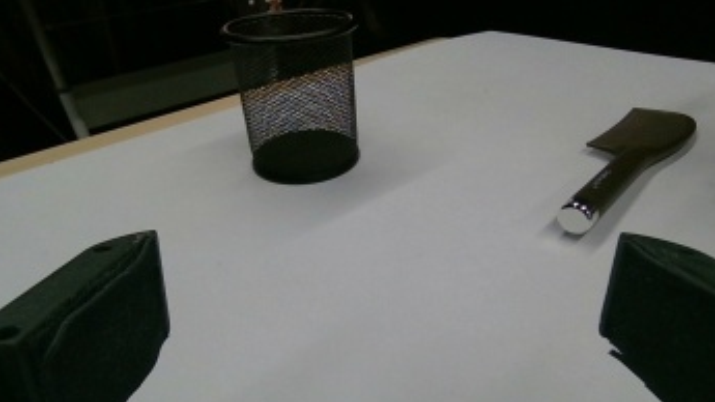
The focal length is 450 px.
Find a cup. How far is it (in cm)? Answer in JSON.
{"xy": [289, 44], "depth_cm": 27.3}
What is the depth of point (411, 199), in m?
0.300
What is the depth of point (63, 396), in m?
0.063
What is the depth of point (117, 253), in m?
0.080
